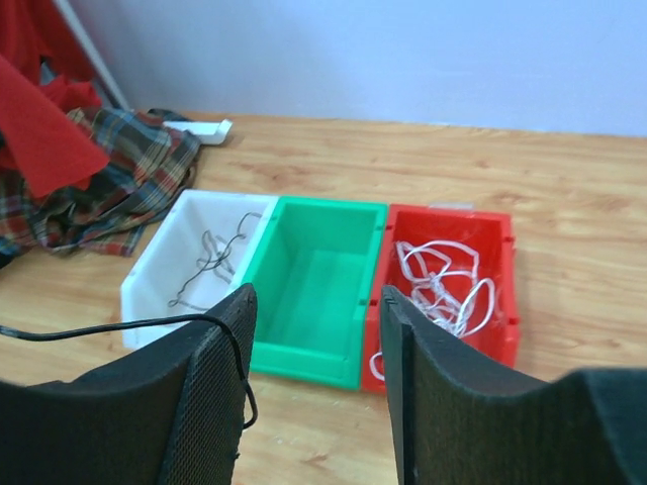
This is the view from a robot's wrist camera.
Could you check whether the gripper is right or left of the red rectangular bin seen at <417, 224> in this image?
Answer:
Left.
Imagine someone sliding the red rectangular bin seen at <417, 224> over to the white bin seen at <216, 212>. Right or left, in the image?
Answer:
Left.
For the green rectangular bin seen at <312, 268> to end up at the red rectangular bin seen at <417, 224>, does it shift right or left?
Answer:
Right.
